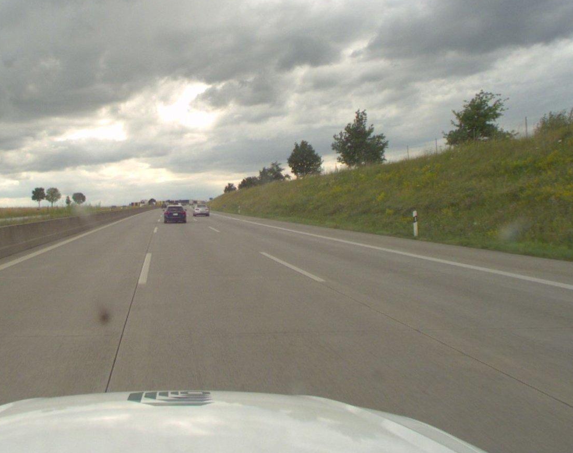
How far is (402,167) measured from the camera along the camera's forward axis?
47.1m

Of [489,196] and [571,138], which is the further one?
[571,138]

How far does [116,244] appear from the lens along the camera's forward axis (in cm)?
1842

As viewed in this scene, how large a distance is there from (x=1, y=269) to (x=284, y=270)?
673 cm

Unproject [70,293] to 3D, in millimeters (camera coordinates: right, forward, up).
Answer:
(-3767, 8249, -1162)

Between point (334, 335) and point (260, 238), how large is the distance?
49.4 feet

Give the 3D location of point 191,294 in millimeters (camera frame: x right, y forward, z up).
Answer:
(-1644, 8439, -1134)

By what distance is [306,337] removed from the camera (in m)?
6.00

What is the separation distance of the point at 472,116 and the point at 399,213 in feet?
62.1

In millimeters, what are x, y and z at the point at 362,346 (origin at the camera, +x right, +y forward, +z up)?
(697, 5652, -1215)

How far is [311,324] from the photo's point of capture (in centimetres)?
650

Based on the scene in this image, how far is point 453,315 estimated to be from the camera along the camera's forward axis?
7.36 m

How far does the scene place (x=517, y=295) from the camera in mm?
9058

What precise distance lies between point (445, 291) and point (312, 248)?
316 inches

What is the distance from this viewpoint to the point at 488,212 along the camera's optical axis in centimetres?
2555

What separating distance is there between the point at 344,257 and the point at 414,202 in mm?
19738

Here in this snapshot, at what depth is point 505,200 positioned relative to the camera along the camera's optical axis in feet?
84.2

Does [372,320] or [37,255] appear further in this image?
[37,255]

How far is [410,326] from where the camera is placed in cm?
662

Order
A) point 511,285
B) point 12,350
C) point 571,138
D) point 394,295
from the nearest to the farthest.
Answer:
point 12,350 < point 394,295 < point 511,285 < point 571,138

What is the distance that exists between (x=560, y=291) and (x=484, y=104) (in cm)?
4178

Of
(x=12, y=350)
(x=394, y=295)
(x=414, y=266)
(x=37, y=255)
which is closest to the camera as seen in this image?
(x=12, y=350)

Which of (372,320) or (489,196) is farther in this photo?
(489,196)
